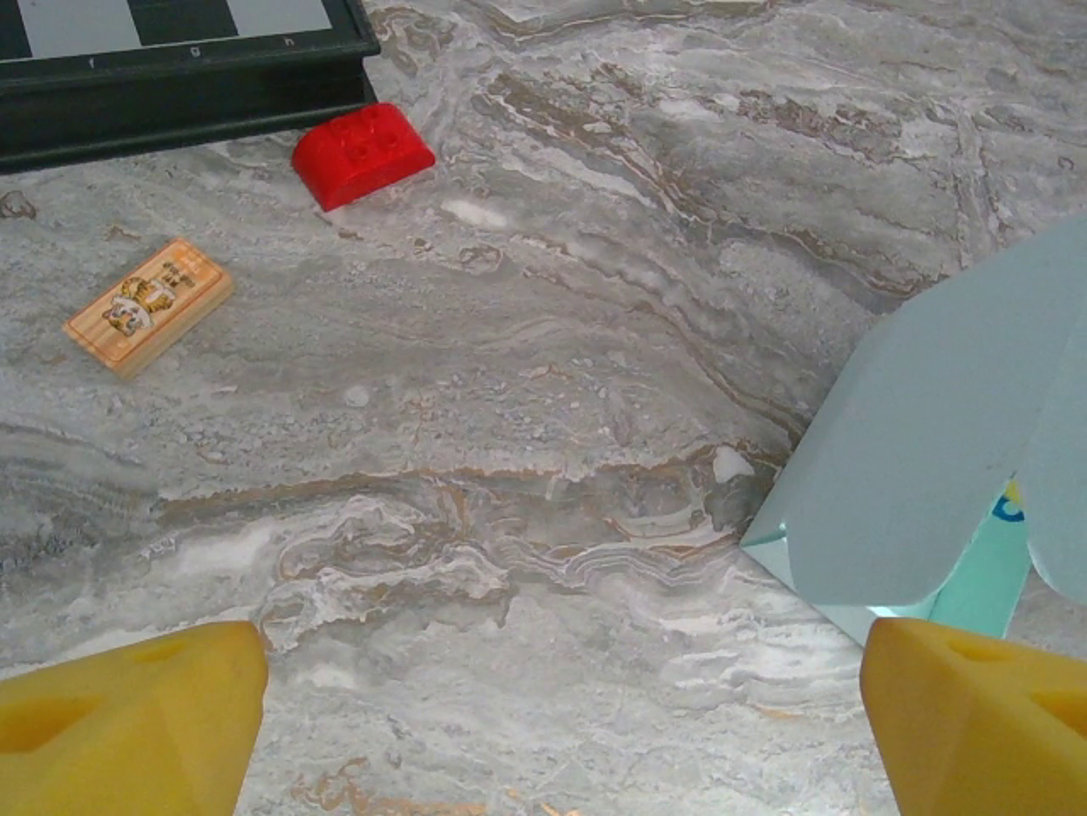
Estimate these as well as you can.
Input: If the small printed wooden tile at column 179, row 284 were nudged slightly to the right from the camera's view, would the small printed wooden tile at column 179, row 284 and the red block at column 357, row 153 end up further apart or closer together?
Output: closer together
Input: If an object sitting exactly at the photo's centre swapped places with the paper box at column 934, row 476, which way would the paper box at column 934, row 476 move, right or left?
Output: left
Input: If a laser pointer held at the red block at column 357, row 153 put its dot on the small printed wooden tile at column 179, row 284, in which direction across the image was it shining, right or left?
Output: left
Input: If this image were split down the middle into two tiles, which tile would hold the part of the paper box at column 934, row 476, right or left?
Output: right
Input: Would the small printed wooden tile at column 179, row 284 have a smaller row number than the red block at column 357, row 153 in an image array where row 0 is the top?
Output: no
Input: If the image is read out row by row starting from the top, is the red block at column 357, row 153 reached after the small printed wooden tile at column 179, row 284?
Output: no
